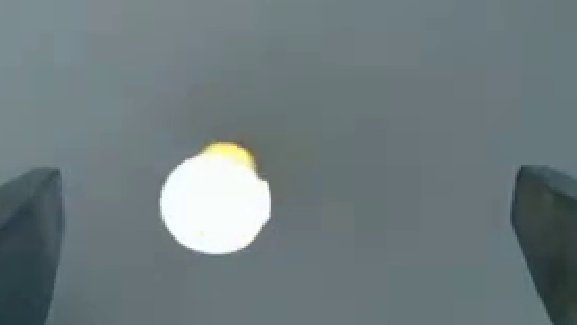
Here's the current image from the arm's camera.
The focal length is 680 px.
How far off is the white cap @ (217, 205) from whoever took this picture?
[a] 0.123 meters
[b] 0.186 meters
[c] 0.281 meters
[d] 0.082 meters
[b] 0.186 meters
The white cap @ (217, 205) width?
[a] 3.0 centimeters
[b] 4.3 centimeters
[a] 3.0 centimeters
